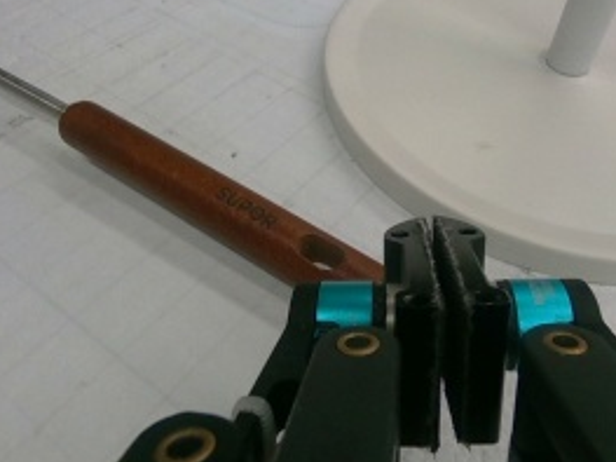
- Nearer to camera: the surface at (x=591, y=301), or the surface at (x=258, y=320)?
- The surface at (x=591, y=301) is closest.
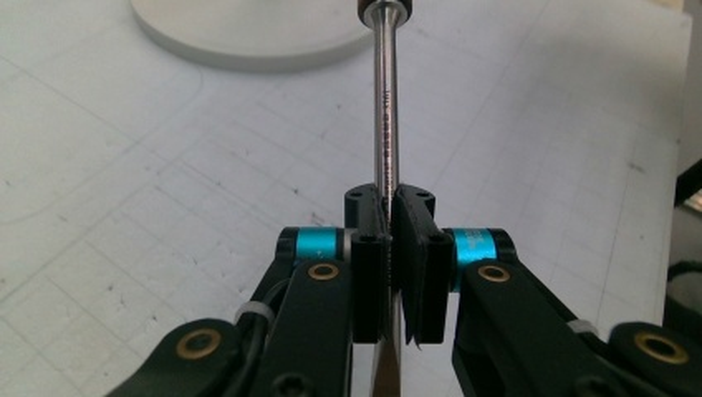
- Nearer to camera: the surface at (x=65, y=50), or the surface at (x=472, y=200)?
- The surface at (x=472, y=200) is closest.
